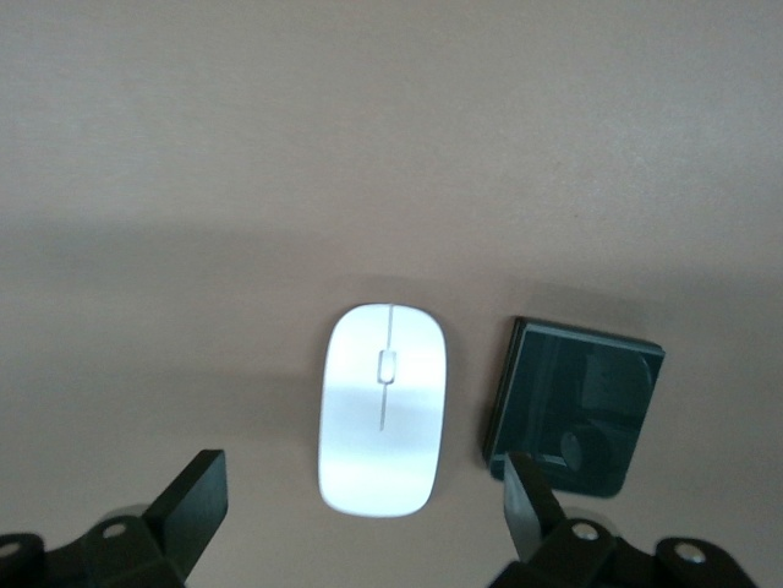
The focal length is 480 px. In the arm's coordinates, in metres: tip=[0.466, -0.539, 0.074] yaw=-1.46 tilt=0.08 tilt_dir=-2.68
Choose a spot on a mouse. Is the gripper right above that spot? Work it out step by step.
Mouse: pixel (382, 410)
Where the gripper would land: (369, 415)
Offset right in the picture: about 0.006 m
Offset up in the picture: about 0.001 m
Picture right, in the arm's axes = (cos(yaw), sin(yaw)) = (cos(-1.46), sin(-1.46)) = (0.111, -0.994)
Picture up, in the arm's axes = (-sin(yaw), cos(yaw)) = (0.994, 0.111)
Move = offset right * picture right + offset up * picture up = 0.006 * (0.111, -0.994) + 0.001 * (0.994, 0.111) = (0.002, -0.006) m
Target = tip + move = (0.466, -0.539) + (0.002, -0.006) = (0.468, -0.545) m
Distance to move = sqrt(0.002^2 + (-0.006)^2) = 0.006 m
Lined up (within 0.02 m)? 0.006 < 0.02, so yes
